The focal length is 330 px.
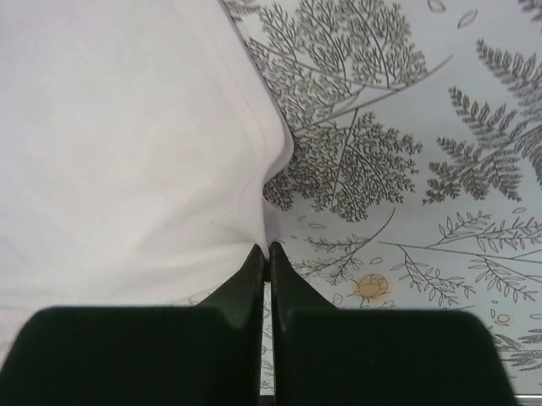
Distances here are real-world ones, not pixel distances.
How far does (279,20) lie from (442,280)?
0.155 m

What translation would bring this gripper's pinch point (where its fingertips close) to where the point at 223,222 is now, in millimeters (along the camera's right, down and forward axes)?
(-28, -10, 52)

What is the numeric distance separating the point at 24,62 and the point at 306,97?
0.152 metres

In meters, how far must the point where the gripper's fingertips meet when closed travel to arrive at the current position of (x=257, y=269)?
0.041

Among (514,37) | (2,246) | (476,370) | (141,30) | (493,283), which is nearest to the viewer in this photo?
(476,370)

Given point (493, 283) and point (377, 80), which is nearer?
point (377, 80)

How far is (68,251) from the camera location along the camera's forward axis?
0.257m

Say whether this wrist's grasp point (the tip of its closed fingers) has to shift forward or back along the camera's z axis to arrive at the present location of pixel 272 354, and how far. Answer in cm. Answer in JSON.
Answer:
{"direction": "back", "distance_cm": 10.0}

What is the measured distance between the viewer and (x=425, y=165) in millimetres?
151

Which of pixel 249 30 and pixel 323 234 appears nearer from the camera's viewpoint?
pixel 249 30

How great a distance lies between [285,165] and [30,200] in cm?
19.2

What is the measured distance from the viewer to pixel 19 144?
0.207 metres

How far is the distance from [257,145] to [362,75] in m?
0.058

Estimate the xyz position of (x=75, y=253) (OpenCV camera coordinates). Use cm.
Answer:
(-15.2, 3.6, 25.6)

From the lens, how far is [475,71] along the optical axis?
0.127m

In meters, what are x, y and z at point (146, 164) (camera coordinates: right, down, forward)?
(-0.072, -0.024, 0.192)

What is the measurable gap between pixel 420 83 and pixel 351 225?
7.7 centimetres

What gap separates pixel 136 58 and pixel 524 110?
0.559 feet

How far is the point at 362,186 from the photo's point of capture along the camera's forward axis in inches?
6.48

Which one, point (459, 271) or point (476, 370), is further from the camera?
point (459, 271)

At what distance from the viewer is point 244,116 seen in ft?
0.528

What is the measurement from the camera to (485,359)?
31mm

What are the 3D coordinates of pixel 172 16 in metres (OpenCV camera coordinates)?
(-0.043, -0.083, 0.144)

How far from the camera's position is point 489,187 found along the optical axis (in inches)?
5.87

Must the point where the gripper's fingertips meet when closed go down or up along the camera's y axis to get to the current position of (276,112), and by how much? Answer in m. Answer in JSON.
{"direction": "up", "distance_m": 0.063}

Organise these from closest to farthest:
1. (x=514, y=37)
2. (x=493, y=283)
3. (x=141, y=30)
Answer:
1. (x=514, y=37)
2. (x=141, y=30)
3. (x=493, y=283)

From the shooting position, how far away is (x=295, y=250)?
0.645 ft
